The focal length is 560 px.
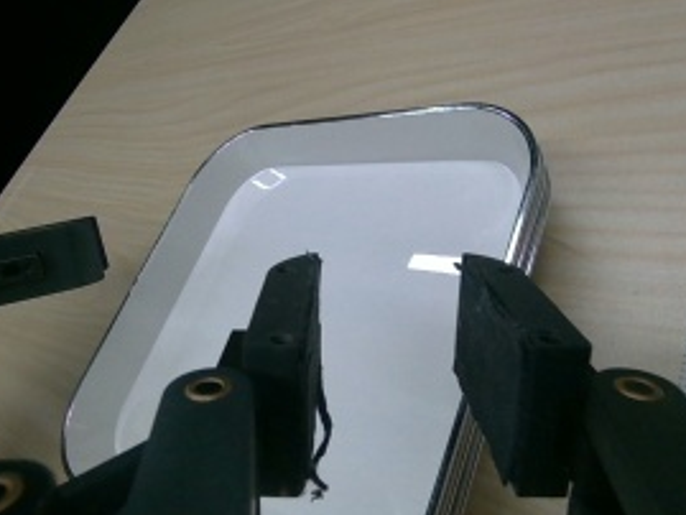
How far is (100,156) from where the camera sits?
391 mm

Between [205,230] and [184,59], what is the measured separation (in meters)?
0.209

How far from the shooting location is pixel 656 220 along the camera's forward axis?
0.510ft

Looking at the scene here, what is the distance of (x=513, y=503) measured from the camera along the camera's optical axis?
0.137 meters

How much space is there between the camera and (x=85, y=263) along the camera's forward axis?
198 mm

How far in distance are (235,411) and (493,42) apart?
8.34 inches

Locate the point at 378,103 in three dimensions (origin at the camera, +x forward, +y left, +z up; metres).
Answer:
(0.251, -0.016, 0.070)

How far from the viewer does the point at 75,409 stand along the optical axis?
0.205 meters

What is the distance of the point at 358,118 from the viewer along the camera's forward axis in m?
0.202

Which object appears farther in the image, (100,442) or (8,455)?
(8,455)

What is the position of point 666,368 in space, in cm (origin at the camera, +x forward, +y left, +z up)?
(13.5, -7.9, -2.7)

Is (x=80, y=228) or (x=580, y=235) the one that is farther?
(x=80, y=228)

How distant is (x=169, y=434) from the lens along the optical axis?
6.1cm

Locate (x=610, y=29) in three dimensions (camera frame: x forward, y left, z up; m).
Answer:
(0.201, -0.097, 0.083)

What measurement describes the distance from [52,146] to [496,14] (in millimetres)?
374

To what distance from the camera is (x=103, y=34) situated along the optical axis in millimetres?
572

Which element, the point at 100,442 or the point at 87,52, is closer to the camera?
the point at 100,442

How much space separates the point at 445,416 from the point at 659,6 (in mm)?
161

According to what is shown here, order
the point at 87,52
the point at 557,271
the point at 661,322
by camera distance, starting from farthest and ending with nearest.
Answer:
the point at 87,52
the point at 557,271
the point at 661,322

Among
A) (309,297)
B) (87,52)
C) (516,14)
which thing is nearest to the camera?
(309,297)

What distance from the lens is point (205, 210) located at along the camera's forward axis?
0.244m

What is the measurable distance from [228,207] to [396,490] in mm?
147
